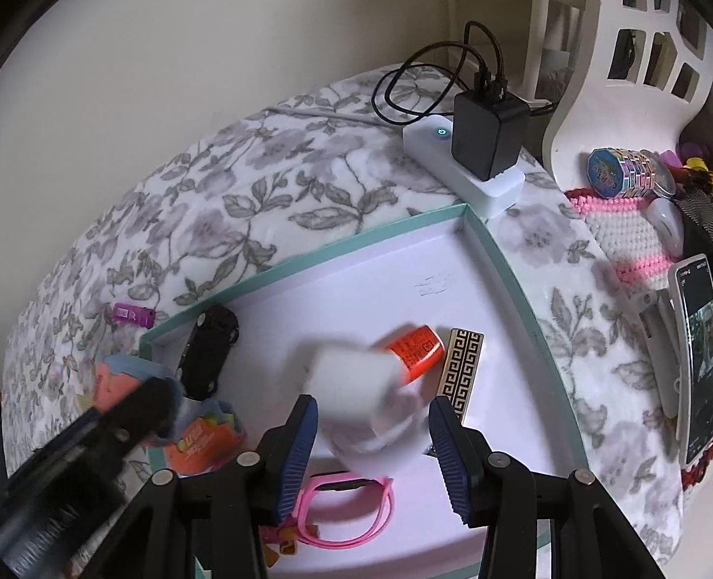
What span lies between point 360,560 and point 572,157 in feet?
1.329

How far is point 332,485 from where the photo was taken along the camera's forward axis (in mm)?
148

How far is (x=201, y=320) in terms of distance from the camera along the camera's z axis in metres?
0.198

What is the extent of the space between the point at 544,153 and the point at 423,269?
189 millimetres

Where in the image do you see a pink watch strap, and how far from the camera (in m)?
(351, 512), 0.154 m

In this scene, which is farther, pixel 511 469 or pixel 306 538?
pixel 306 538

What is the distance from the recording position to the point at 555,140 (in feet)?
0.715

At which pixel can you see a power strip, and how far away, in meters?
(463, 169), 0.219 meters

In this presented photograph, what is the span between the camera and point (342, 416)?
15.0cm

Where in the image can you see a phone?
[702,360]

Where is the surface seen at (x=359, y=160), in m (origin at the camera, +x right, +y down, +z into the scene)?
(0.002, -0.128, 0.278)

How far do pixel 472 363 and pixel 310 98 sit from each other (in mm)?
393

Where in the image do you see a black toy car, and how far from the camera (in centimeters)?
(208, 350), 20.7 centimeters

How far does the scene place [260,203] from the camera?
0.280 m

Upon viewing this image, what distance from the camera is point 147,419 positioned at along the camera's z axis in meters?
0.092

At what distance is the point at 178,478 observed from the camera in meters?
0.062

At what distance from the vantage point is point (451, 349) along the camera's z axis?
0.173 meters

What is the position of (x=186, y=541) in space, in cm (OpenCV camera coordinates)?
(-4.5, 6.2, 4.7)

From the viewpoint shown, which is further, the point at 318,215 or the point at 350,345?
the point at 318,215

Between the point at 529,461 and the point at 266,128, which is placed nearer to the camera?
the point at 529,461

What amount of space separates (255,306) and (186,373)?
0.250ft

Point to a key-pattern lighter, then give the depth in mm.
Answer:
[463, 370], 166 mm
